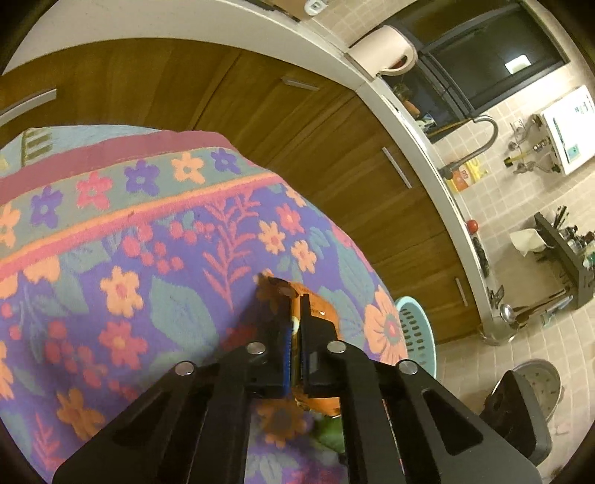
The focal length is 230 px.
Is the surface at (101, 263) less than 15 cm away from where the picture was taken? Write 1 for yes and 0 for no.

1

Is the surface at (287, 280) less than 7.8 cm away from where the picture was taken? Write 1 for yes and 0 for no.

0

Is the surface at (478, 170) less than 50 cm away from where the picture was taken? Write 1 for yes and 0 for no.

0

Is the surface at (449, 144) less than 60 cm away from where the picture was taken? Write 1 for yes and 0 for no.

0

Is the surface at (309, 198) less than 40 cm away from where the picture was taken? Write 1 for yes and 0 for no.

0

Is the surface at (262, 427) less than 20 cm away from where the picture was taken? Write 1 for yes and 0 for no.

1

